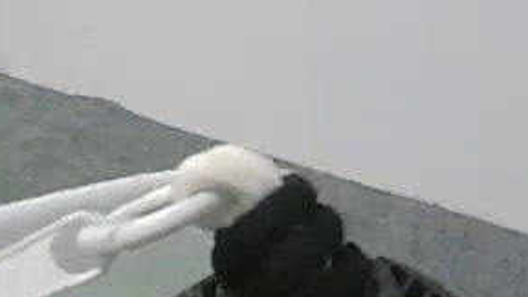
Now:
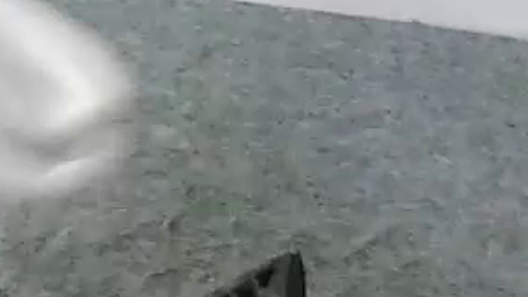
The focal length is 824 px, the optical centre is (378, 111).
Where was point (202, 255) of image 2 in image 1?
out of view
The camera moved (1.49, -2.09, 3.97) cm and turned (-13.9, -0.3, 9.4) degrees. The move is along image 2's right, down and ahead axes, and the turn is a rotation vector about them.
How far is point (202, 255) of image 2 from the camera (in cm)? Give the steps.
In image 1: out of view, so can't triangulate
Depth by eye ≈ 32.4 cm
